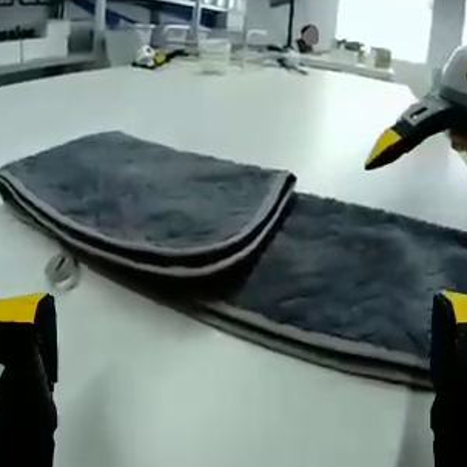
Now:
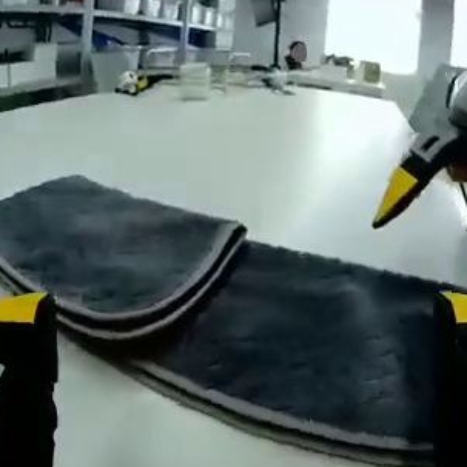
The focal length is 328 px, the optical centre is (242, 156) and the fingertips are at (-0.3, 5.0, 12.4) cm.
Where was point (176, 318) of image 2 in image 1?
[246, 254]
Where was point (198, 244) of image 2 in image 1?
[253, 190]
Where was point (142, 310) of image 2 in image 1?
[212, 245]
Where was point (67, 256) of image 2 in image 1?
[119, 202]
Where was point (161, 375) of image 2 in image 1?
[232, 312]
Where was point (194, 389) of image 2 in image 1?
[269, 325]
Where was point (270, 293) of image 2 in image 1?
[324, 236]
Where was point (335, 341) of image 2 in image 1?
[390, 277]
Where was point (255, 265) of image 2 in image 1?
[305, 213]
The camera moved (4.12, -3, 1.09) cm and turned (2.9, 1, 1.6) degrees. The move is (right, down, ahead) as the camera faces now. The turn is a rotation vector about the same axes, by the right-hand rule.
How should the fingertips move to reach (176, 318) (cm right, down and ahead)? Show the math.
In image 1: (246, 254)
Lens distortion: too large to triangulate
Depth by eye ≈ 18.5 cm
Right of the camera ≈ -4.1 cm
Down from the camera ≈ 10.1 cm
Offset = (right, down, depth) - fingertips = (-4.1, 10.1, 18.5) - (-0.3, 5.0, 12.4) = (-3.8, 5.1, 6.1) cm
Between the fingers? no
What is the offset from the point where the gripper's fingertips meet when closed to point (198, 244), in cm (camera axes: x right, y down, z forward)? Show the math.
In image 1: (253, 190)
Lens distortion: small
Without the rotation = (253, 190) rotated by (-2.9, -1, -1.6) degrees = (249, 207)
Parallax in x = 249 - 198 = 51 px
Pixels from centre = 249 - 242 = 7 px
Depth = (focal length * move right - pixels from centre * move ahead) / parallax = (328 * 4.12 - 7 * 1.09) / 51 = (1351.36 - 7.63) / 51 = 1343.73 / 51 = 26.3 cm
Right of the camera ≈ -3.7 cm
Down from the camera ≈ 7.3 cm
Offset = (right, down, depth) - fingertips = (-3.7, 7.3, 26.3) - (-0.3, 5.0, 12.4) = (-3.4, 2.3, 13.9) cm
Between the fingers? no
